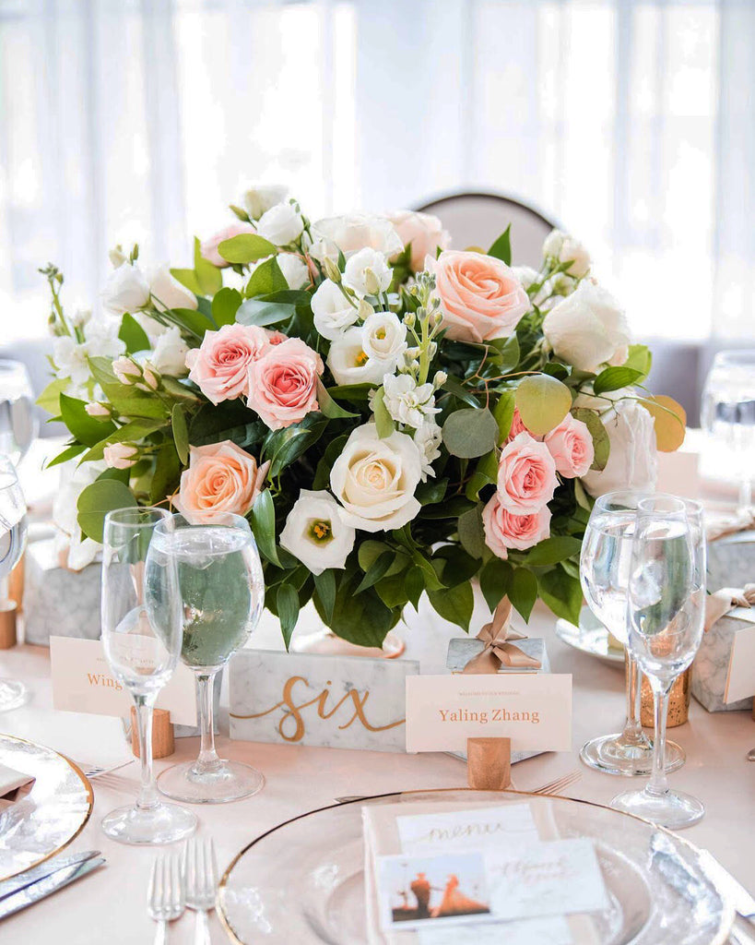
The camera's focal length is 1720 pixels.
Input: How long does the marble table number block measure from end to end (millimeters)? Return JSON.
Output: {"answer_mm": 116}
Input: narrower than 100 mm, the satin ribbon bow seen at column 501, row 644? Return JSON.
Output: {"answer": true}
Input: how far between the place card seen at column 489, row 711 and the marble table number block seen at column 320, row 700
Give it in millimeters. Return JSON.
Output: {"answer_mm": 120}
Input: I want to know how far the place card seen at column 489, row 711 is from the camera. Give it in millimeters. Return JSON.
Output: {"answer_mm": 1078}
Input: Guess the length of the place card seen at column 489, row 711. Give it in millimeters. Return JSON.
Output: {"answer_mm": 102}
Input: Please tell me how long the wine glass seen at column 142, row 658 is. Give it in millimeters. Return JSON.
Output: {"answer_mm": 192}
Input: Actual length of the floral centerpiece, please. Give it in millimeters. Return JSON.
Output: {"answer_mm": 415}
